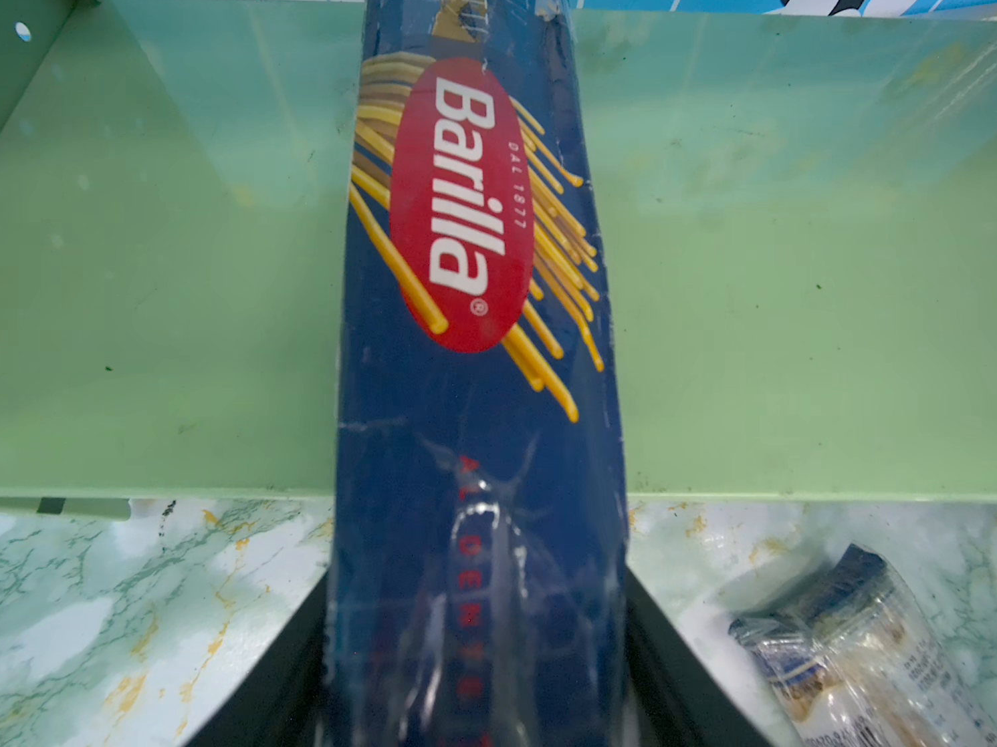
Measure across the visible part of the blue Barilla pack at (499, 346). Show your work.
Physical span ≈ 5.7 cm
Edge pixels: (341, 342), (611, 350)
Span in the image = √((611 - 341)² + (350 - 342)²) = 270 px
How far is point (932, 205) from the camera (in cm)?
16.1
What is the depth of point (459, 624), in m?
0.065
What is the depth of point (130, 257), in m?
0.145
